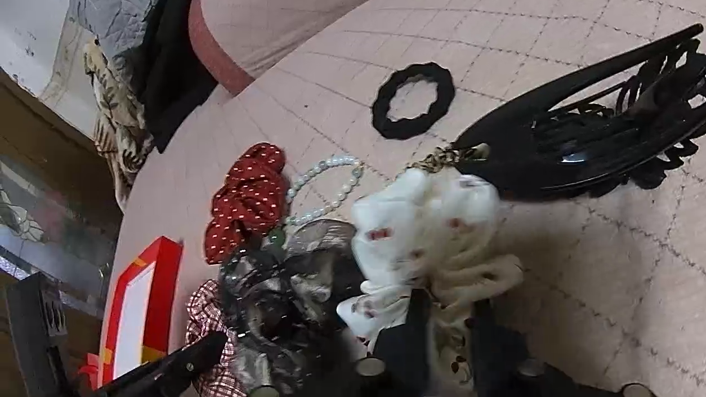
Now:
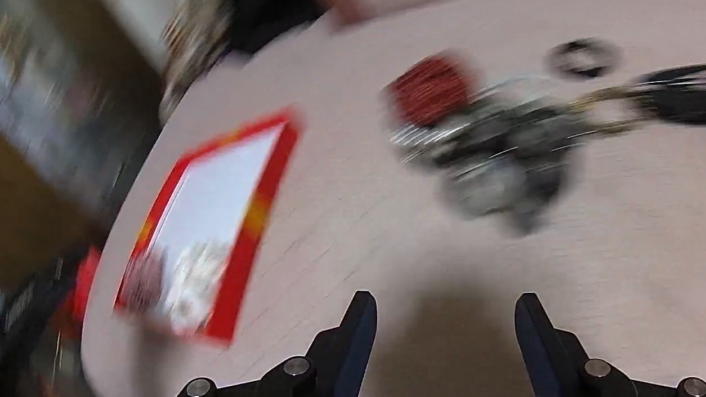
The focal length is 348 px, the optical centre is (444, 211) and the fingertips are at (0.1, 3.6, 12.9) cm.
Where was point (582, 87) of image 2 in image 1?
[406, 154]
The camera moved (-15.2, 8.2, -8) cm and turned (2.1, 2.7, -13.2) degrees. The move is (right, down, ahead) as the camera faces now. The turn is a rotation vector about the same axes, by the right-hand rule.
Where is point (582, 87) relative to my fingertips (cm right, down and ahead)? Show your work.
Match in image 1: (406, 154)
Lens distortion: too large to triangulate
Depth ≈ 27.6 cm
Right of the camera ≈ 12.3 cm
Down from the camera ≈ -11.1 cm
From the fingertips = (right, down, depth) - fingertips = (12.3, -11.1, 27.6) - (0.1, 3.6, 12.9) = (12.2, -14.7, 14.7) cm
Between the fingers? no
